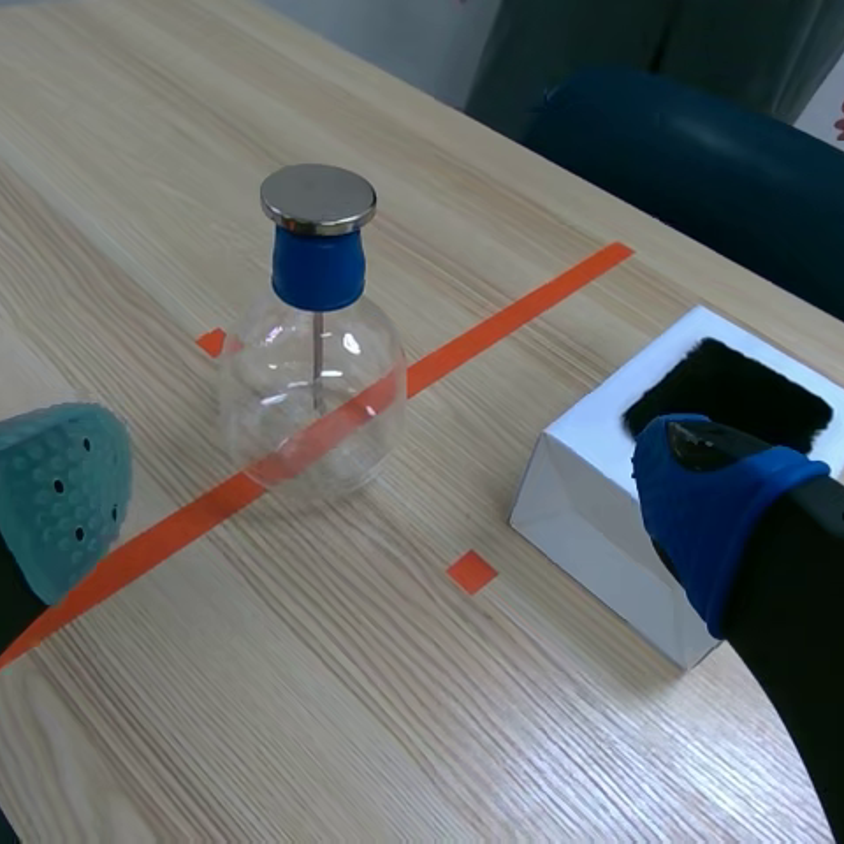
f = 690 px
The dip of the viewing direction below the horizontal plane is 48°.
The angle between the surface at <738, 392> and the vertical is 86°.
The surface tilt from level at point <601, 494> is 90°.
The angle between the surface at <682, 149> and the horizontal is 66°.
